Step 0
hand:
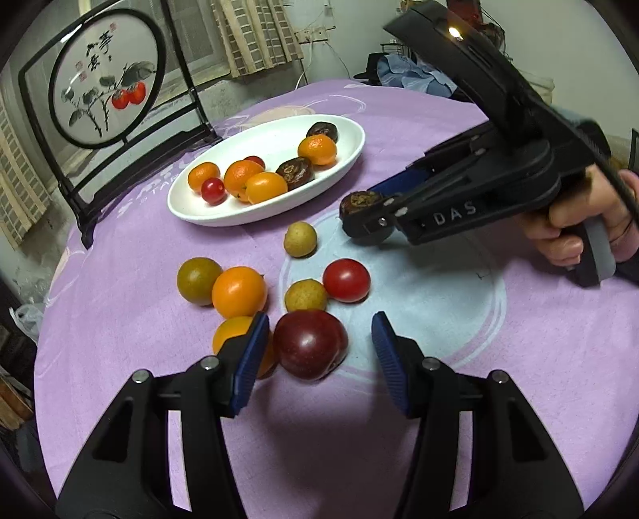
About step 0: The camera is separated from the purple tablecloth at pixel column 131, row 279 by 214 millimetres.
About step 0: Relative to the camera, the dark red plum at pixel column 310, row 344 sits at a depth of 109 millimetres.
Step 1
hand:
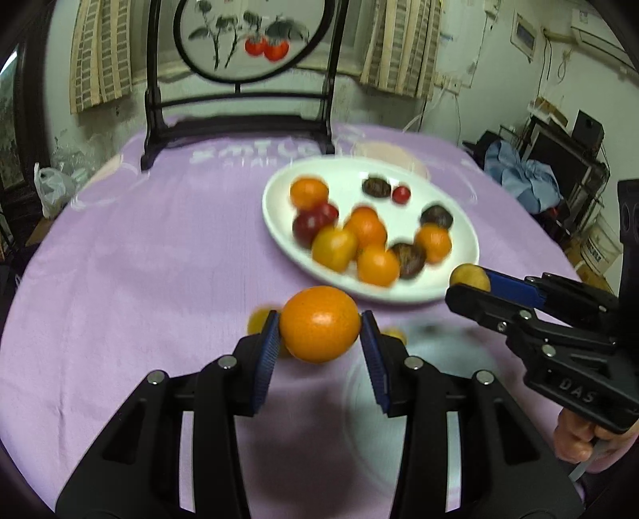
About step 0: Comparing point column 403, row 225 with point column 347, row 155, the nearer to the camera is point column 403, row 225.
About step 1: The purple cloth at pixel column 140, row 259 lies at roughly 199 millimetres from the camera.
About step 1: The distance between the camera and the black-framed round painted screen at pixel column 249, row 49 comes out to 296 millimetres.
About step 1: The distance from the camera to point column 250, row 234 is 250 millimetres.
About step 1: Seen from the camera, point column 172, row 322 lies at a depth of 166 millimetres.
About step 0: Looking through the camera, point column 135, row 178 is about 386 millimetres away.
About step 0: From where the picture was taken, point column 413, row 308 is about 144 millimetres away.
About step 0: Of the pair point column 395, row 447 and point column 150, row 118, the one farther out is point column 150, row 118.
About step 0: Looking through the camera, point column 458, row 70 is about 67 millimetres away.
